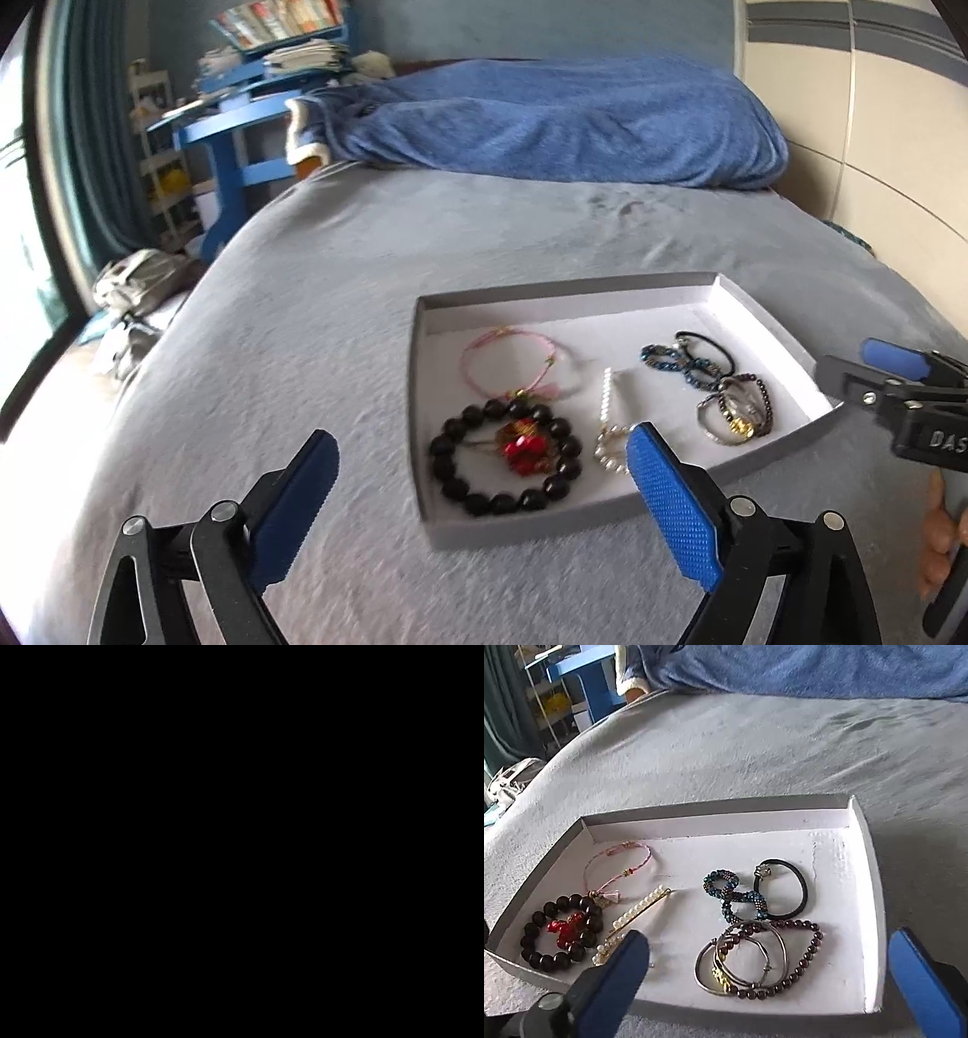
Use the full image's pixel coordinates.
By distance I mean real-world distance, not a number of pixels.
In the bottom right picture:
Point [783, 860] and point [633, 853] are 15.5cm apart.
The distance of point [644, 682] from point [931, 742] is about 82.1cm.
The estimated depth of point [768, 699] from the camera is 74.6cm.
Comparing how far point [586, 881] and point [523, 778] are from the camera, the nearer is point [586, 881].
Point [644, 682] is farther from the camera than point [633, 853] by 57.5cm.
